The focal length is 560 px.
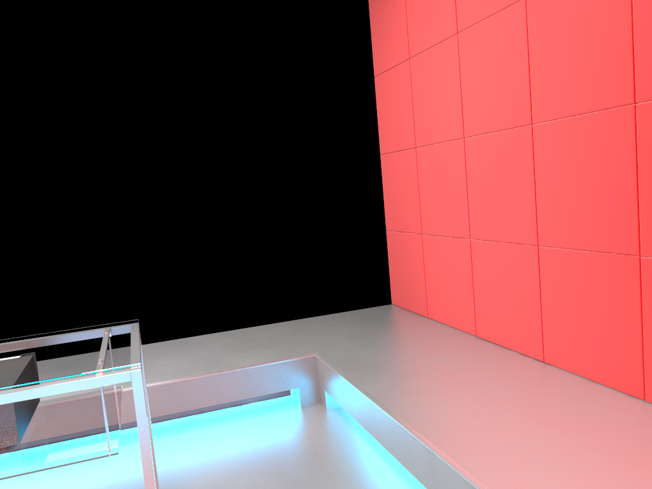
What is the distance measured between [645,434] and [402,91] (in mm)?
2247

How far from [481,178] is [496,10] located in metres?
0.74

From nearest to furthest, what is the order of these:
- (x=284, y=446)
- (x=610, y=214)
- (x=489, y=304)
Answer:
(x=610, y=214) < (x=284, y=446) < (x=489, y=304)

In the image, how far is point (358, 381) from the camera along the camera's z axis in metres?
2.37

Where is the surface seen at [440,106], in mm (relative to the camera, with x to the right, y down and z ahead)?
(596, -719, 2945)

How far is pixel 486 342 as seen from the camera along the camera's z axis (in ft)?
9.07

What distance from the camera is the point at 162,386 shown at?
2.57 meters

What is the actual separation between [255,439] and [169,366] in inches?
24.9

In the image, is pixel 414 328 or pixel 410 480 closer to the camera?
pixel 410 480

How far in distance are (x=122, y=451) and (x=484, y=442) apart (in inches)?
62.8

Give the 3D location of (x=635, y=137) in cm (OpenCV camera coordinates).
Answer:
(101, -35, 184)

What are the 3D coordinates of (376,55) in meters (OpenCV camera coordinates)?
(0.32, -1.20, 3.59)

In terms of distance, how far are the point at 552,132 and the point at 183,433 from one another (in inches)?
81.1

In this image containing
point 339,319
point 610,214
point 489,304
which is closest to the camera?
point 610,214

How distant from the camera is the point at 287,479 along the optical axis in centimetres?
211

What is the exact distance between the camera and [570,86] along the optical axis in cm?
208

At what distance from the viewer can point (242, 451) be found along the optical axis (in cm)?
237

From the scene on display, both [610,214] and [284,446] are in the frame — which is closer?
[610,214]

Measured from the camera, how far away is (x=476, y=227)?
276 cm

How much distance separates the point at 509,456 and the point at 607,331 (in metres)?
0.71

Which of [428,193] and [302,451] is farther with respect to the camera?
[428,193]

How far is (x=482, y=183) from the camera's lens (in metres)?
2.67

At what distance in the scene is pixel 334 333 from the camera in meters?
3.19
